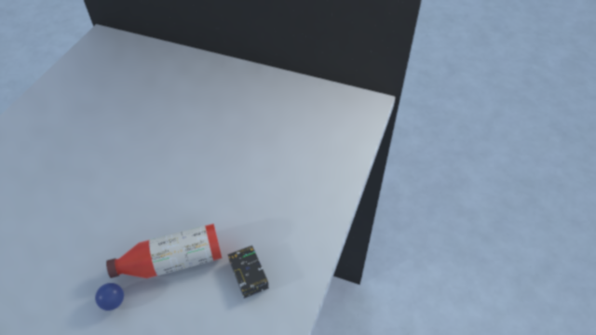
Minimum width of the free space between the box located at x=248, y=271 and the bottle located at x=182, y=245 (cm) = 1 centimetre
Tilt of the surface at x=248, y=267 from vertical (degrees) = 90 deg
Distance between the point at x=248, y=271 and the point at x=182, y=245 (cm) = 11 centimetres
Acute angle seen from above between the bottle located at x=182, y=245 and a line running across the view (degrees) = 17 deg
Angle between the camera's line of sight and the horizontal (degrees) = 51 deg
